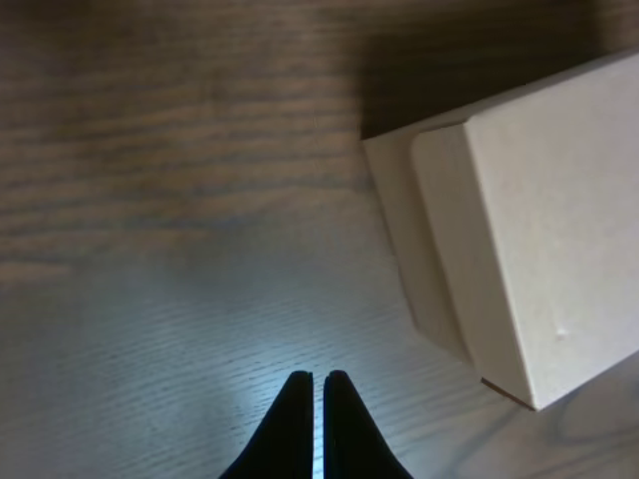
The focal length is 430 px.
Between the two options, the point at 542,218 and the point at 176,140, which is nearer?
the point at 542,218

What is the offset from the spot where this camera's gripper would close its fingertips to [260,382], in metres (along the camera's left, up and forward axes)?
(0.034, -0.052, 0.164)

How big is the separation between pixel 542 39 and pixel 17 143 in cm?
32.3

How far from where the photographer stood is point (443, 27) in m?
0.269

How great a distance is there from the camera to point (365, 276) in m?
0.272

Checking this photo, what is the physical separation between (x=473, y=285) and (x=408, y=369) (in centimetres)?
11.9

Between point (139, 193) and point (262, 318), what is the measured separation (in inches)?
3.86

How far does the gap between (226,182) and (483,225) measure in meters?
0.136

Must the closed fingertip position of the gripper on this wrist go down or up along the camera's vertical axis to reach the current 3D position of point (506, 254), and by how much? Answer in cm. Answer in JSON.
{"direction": "up", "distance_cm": 2.8}

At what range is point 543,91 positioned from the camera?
0.573 feet

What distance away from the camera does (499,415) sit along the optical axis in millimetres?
321

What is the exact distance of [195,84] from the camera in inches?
8.97

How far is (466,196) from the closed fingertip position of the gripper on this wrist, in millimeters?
114

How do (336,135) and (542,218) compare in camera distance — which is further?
(336,135)

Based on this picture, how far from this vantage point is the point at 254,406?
0.852ft

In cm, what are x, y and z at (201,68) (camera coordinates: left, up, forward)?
(6.2, 9.1, 22.8)

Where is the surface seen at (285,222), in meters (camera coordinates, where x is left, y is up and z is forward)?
(0.020, 0.010, 0.252)

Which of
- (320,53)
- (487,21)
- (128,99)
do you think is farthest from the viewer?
(487,21)

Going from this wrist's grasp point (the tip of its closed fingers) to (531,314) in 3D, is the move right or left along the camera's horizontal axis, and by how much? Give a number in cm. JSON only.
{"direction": "right", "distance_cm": 9.3}

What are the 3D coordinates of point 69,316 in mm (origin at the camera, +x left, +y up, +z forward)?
(130, -40, 222)

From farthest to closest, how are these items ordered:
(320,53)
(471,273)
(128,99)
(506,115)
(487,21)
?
(487,21), (320,53), (128,99), (471,273), (506,115)

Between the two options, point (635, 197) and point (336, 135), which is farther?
point (336, 135)

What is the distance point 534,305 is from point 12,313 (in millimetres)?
248

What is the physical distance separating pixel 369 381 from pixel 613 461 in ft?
0.833

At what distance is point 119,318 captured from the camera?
230mm

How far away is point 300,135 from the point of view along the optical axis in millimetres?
249

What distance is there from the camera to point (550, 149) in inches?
7.01
